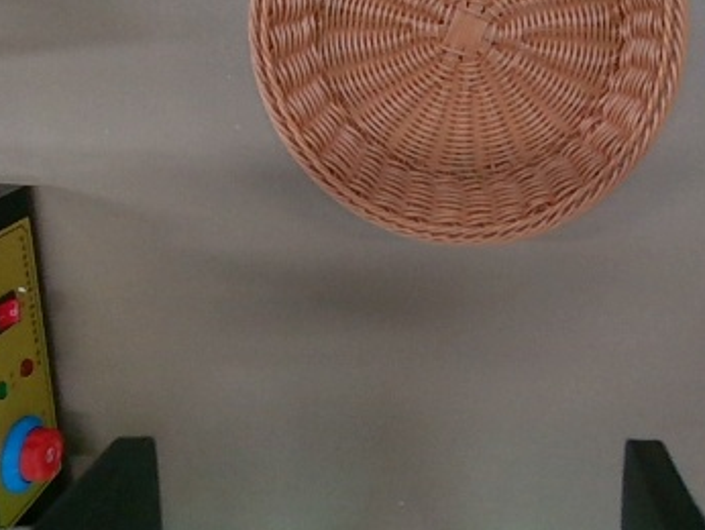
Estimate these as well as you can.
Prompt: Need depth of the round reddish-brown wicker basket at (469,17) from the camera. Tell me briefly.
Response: Maybe 546 mm.

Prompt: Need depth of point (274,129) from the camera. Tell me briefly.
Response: Maybe 614 mm.

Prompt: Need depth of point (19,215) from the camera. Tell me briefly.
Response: Maybe 647 mm.

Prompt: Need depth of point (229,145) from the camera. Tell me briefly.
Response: Maybe 625 mm.

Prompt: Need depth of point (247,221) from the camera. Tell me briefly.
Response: Maybe 645 mm.

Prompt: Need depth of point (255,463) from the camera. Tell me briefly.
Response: Maybe 725 mm.

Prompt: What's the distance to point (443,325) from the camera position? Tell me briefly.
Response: 650 mm, roughly.

